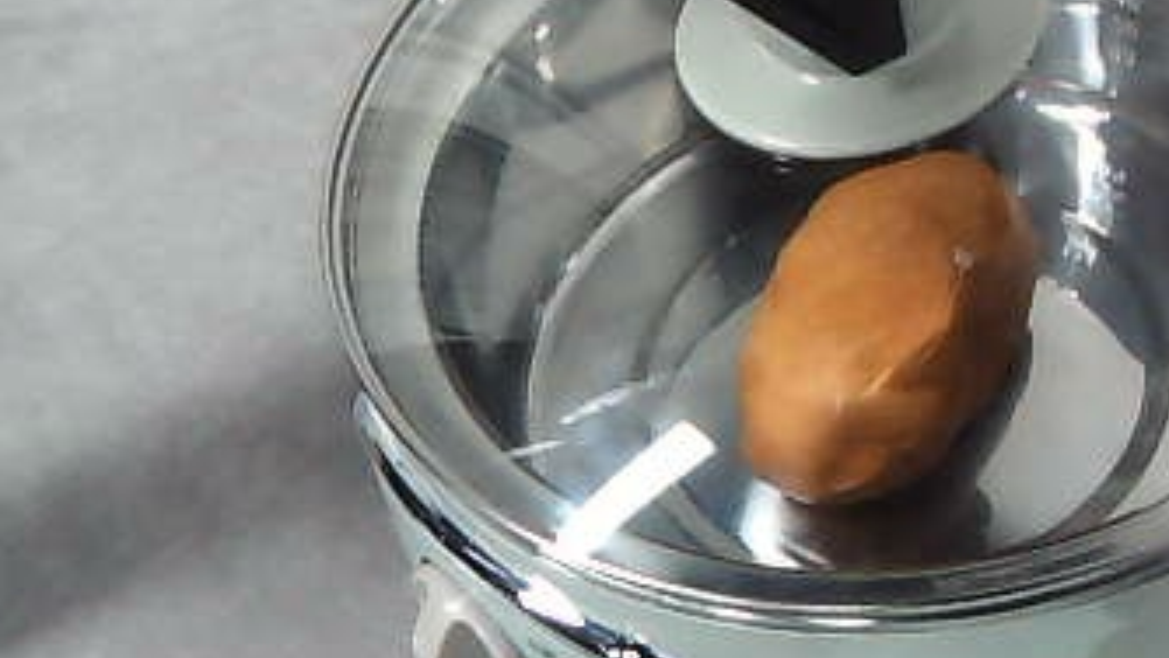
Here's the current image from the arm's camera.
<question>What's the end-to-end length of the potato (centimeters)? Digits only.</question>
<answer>9.0</answer>
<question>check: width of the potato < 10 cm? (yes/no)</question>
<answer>Yes</answer>
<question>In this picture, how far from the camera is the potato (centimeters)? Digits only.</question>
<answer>35.3</answer>
